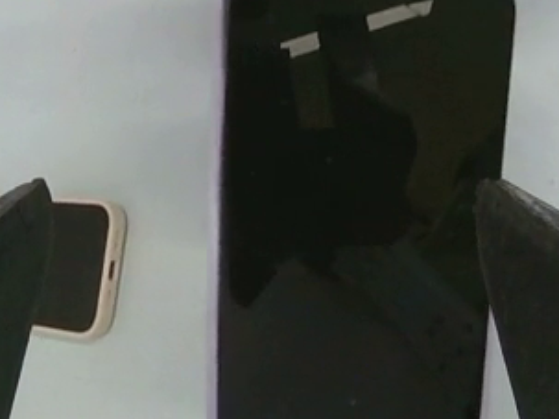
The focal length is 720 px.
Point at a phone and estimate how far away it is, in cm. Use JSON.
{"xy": [78, 299], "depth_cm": 39.3}
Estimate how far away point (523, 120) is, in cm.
31.0
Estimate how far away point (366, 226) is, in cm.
18.0
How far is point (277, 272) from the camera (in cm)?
18.0
